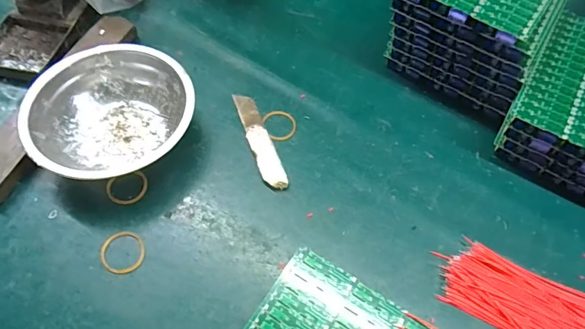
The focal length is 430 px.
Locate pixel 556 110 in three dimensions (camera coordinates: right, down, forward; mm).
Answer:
(209, -43, 337)

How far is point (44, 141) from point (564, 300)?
1.316 ft

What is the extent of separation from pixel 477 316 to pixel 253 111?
24.1cm

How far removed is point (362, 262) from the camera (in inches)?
12.50

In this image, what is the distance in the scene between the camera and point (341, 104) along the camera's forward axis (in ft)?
1.283

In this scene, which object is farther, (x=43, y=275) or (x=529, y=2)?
(x=529, y=2)

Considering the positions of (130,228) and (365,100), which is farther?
(365,100)

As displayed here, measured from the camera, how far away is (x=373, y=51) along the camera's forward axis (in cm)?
42.5

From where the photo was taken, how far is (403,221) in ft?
1.110

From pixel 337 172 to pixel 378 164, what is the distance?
0.120 feet

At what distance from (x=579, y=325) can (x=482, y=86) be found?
202mm

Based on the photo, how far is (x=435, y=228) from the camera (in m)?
0.337

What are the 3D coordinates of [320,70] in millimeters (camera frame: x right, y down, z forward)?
(27, -91, 410)

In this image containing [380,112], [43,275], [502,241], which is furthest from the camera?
[380,112]

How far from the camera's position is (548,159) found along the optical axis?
0.347 metres

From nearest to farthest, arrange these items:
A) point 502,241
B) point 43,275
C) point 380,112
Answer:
point 43,275 → point 502,241 → point 380,112

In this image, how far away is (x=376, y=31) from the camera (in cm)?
43.9

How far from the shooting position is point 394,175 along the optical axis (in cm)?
35.8

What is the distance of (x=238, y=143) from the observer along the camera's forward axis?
364mm

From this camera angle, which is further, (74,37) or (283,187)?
(74,37)

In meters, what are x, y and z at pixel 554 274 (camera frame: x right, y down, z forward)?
(0.197, 0.083, 0.319)

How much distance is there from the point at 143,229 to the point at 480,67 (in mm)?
307

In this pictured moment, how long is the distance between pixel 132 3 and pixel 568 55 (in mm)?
415
